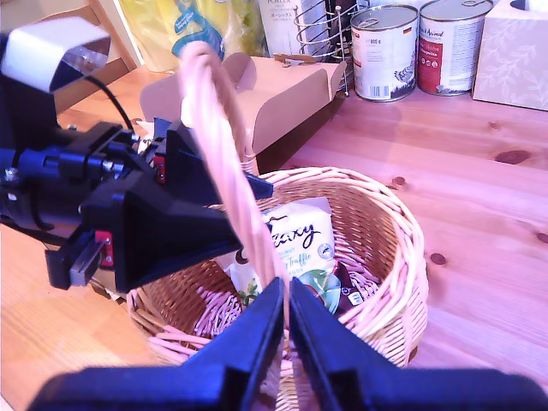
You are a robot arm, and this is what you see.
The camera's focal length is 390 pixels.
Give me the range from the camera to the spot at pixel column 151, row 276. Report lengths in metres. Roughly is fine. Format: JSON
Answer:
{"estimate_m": 0.21}
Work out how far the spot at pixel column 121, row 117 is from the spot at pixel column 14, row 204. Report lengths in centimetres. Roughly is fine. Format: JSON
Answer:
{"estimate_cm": 63}
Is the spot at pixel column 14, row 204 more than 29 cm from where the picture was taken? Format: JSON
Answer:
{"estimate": false}
